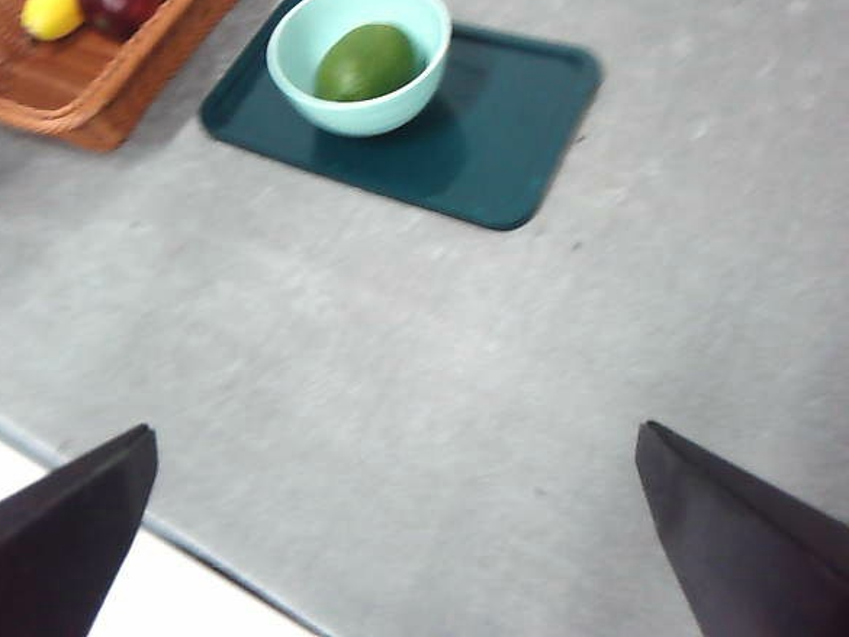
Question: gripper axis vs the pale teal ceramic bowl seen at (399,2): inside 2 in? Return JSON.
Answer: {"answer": false}

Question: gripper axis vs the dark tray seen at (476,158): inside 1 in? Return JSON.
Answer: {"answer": false}

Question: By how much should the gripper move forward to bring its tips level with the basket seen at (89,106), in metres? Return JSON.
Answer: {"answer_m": 0.345}

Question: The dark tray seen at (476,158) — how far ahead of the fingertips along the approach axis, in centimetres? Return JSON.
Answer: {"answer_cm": 34.0}

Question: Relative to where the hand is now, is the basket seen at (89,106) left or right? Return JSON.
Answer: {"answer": "left"}

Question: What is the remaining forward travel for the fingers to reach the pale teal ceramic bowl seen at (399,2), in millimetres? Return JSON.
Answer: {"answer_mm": 390}

